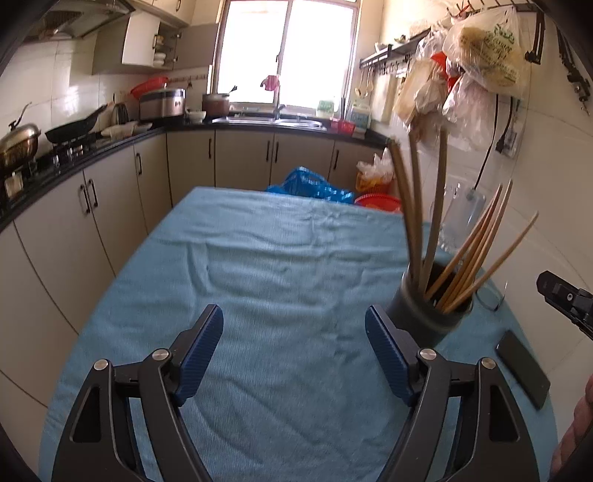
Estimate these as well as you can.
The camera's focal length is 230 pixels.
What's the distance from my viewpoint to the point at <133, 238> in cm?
Around 105.3 cm.
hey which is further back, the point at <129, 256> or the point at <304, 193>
The point at <129, 256>.
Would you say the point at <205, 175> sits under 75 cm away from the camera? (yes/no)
No.
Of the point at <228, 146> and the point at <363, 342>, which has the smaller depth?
The point at <363, 342>.
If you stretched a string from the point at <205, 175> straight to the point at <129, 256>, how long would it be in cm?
Around 70.5 cm.
